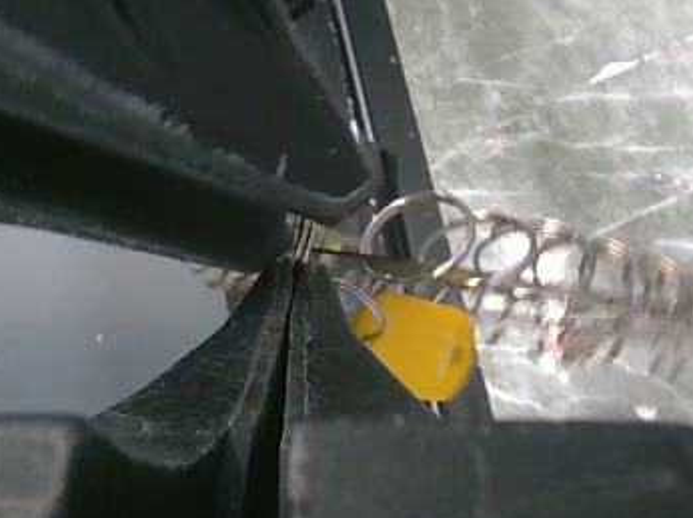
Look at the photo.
Question: Are my finger tips less than 50 millimetres off from the yellow key at x=425, y=345?
Answer: Yes

